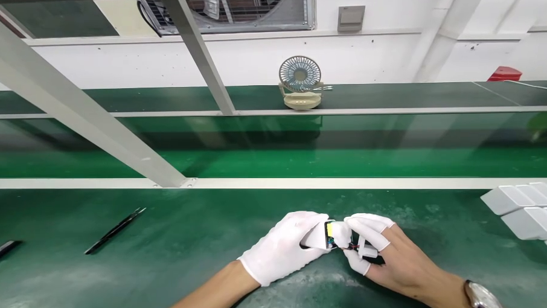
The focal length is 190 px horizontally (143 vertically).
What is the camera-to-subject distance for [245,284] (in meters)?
0.24

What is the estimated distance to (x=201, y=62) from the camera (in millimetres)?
652

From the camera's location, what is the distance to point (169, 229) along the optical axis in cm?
40.6

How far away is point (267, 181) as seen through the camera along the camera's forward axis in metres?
0.43

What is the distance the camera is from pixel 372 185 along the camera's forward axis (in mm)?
359

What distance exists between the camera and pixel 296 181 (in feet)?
1.32

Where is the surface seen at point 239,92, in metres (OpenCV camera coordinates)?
(-0.166, -0.424, 1.101)

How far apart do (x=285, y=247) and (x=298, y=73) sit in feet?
2.34

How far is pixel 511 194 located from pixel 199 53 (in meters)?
0.89

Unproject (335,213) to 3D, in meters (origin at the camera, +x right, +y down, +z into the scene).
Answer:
(0.125, 0.160, 0.356)

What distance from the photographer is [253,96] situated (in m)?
1.11

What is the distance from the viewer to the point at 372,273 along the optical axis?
211mm

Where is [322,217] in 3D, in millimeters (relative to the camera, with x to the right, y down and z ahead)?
(79, 138, 288)

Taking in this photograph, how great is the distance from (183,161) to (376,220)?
0.55 m

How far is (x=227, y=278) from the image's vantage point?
9.87 inches
